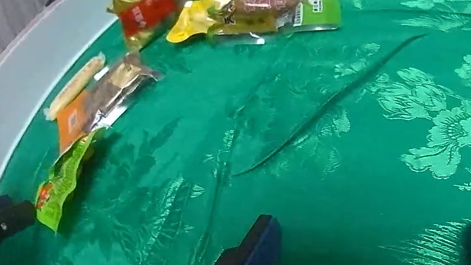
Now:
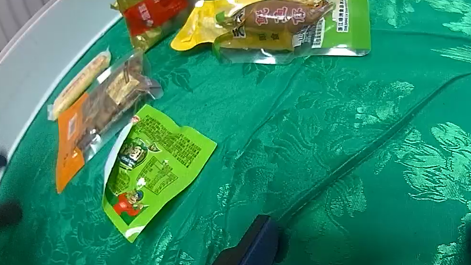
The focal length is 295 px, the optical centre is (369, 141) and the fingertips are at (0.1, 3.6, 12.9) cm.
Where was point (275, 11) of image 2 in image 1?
[260, 0]
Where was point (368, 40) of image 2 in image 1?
[340, 18]
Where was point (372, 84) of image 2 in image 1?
[346, 48]
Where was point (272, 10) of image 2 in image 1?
[257, 0]
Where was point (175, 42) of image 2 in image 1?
[169, 36]
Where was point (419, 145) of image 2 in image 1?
[388, 83]
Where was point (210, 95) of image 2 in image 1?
[208, 72]
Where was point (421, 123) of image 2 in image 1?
[388, 69]
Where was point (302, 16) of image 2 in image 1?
[283, 3]
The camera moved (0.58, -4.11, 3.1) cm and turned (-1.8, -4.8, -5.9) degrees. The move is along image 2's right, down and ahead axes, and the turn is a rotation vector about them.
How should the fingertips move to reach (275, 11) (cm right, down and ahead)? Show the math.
Same point in image 1: (260, 0)
Lens distortion: too large to triangulate
Depth ≈ 18.4 cm
Right of the camera ≈ -6.6 cm
Down from the camera ≈ -9.1 cm
From the fingertips = (right, down, depth) − fingertips = (-6.6, -9.1, 18.4) − (0.1, 3.6, 12.9) = (-6.7, -12.7, 5.5) cm
If I closed now, would that point be between the fingertips? no
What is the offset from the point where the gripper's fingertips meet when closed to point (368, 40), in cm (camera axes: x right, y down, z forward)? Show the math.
Same point in image 1: (340, 18)
Lens distortion: too large to triangulate
Depth ≈ 19.1 cm
Right of the camera ≈ 0.0 cm
Down from the camera ≈ -6.8 cm
From the fingertips = (right, down, depth) − fingertips = (0.0, -6.8, 19.1) − (0.1, 3.6, 12.9) = (-0.1, -10.4, 6.2) cm
If I closed now, would that point be between the fingertips? no
